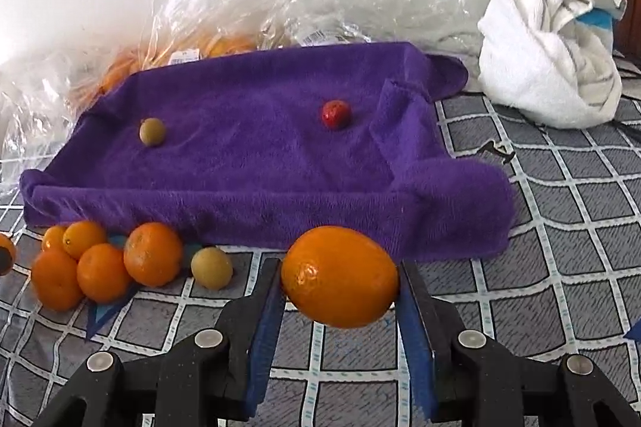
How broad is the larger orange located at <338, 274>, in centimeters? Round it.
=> 4 centimeters.
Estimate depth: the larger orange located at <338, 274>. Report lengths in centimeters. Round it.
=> 10 centimeters.
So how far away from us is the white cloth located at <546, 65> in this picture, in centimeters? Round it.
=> 23 centimeters.
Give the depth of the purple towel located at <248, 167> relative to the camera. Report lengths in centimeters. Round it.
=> 27 centimeters.
